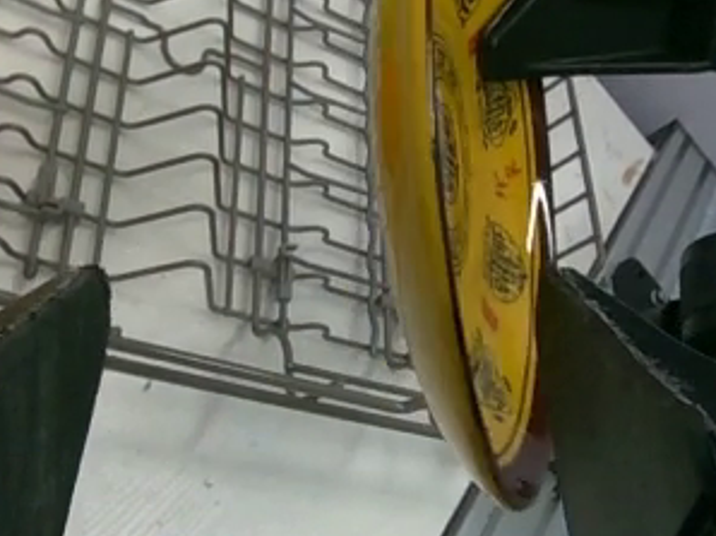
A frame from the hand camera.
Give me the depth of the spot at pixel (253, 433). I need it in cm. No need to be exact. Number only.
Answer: 47
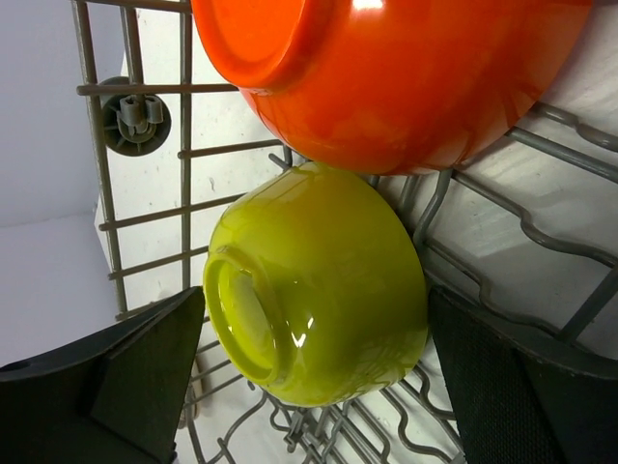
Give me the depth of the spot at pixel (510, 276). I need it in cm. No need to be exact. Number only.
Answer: 13
